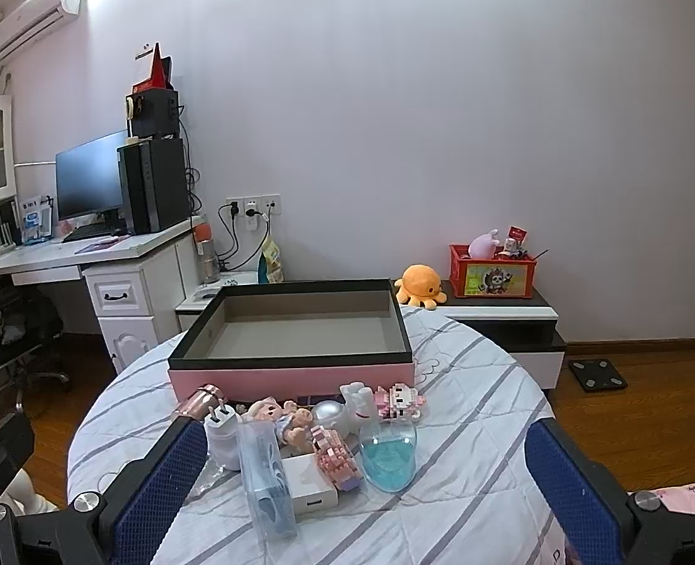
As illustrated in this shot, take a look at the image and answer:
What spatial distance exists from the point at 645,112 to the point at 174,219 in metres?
2.215

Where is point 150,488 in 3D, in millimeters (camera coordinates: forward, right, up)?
(71, -47, -47)

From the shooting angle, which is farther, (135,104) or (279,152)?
(279,152)

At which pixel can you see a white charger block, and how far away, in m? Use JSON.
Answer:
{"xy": [311, 485], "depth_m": 0.273}

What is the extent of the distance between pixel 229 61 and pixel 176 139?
0.418 meters

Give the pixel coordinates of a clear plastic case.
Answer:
(264, 482)

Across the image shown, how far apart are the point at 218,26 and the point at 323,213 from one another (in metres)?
1.029

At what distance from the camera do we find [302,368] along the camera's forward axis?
39.7 centimetres

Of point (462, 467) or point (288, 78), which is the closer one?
point (462, 467)

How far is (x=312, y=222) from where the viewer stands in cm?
162.9

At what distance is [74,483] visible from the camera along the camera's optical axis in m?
0.271

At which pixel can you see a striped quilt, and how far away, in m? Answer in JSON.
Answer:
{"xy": [370, 557], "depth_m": 0.221}

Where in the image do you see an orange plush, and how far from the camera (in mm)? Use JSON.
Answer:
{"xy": [420, 286], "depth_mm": 1360}

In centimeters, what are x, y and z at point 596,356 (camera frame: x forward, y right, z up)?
(165.2, 129.6, -36.2)

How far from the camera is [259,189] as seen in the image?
5.246ft

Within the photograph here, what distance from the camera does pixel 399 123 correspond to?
4.792 ft

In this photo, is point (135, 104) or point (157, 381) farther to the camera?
point (135, 104)

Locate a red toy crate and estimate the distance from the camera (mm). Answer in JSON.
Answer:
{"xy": [491, 269], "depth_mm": 1395}

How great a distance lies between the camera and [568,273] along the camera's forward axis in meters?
1.580

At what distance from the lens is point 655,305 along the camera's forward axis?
5.126 feet

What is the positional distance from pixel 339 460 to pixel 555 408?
1.406m

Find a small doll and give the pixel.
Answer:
(278, 415)

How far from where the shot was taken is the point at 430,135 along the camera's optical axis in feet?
4.800
